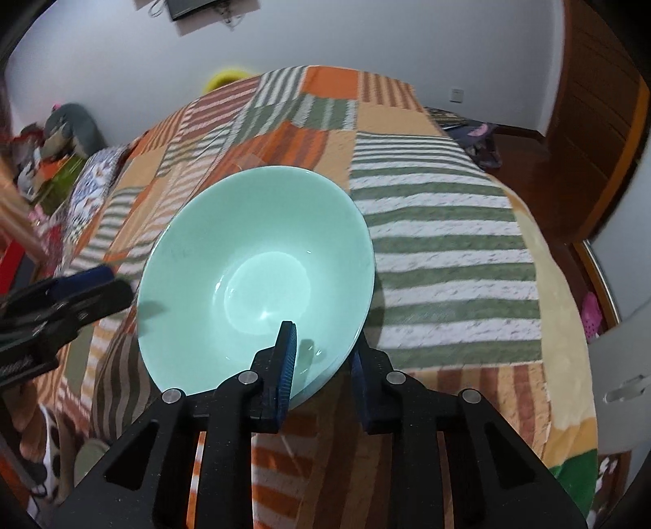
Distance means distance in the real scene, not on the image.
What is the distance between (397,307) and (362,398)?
0.084 meters

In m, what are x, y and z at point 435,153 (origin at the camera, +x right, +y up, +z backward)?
(0.141, 0.140, -0.255)

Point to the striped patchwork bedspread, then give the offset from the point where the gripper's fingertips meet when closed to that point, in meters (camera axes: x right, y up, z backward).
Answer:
(444, 252), offset (0.085, 0.048, -0.028)

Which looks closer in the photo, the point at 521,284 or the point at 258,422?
the point at 258,422

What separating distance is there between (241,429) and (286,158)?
0.931 ft

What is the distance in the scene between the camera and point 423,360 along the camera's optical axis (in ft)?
0.404

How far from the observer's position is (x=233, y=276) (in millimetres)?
172

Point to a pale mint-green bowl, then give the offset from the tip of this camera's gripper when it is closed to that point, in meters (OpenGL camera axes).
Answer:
(261, 261), offset (-0.040, 0.043, -0.040)

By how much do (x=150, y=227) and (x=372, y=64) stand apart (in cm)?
130.1

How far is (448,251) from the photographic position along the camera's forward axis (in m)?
0.157

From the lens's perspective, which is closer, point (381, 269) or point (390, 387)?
point (390, 387)

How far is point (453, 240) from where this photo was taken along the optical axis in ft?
0.525

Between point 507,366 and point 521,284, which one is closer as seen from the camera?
point 507,366

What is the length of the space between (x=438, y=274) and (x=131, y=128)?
1.714 meters

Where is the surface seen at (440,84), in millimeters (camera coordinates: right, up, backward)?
(706, 1072, -1021)

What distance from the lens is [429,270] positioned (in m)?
0.154

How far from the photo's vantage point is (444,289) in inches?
5.64

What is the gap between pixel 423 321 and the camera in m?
0.137

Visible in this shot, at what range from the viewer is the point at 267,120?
374 millimetres
